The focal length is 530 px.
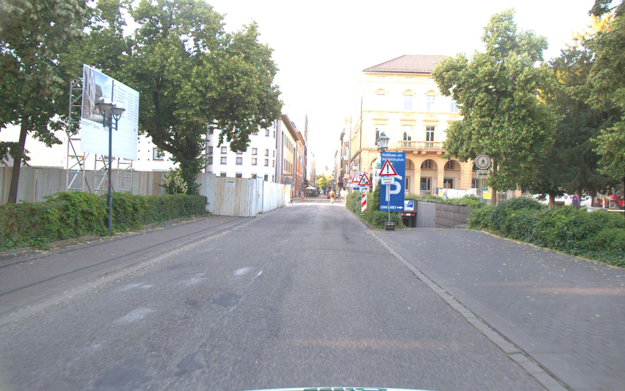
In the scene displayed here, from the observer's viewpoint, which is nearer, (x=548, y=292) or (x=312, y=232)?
(x=548, y=292)

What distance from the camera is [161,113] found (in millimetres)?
26376

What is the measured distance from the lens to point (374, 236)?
1954 cm

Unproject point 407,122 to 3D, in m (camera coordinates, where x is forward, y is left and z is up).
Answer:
(73.45, -12.52, 9.32)

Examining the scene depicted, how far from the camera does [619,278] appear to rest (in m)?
9.72

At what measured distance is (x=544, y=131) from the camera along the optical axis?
34.3 m

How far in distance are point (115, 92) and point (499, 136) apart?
2420cm

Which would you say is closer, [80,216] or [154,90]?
[80,216]

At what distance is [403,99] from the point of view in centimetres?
7353

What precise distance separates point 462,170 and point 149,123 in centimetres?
5579

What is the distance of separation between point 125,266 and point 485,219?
15.8 m

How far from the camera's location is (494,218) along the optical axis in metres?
20.4

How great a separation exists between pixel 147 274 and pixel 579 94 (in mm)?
14093

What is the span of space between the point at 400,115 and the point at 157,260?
6470 centimetres

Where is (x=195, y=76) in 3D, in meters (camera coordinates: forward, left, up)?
(22.48, 5.24, 4.72)

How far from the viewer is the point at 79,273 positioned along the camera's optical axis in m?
9.05

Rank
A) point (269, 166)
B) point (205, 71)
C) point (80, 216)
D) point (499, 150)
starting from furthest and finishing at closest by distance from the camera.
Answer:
point (269, 166), point (499, 150), point (205, 71), point (80, 216)

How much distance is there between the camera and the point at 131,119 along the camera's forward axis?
20.3 metres

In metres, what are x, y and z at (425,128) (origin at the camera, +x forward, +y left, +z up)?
(73.47, -15.07, 8.43)

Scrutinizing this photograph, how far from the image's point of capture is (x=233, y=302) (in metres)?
7.34

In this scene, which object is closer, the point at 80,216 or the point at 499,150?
the point at 80,216

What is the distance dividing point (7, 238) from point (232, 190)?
59.3ft

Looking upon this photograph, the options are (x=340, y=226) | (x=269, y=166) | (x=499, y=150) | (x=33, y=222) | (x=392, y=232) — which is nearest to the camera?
(x=33, y=222)
